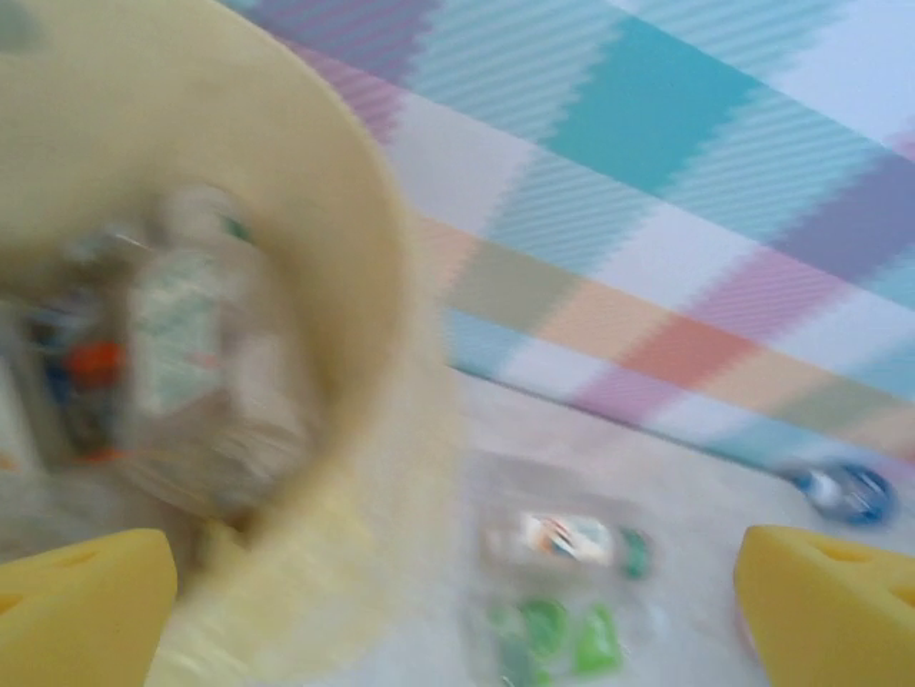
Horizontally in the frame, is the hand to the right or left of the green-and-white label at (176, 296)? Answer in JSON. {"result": "right"}
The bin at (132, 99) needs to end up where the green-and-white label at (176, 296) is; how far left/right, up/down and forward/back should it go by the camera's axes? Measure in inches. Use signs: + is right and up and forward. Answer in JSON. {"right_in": 1.7, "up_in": -3.8, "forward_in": -1.7}
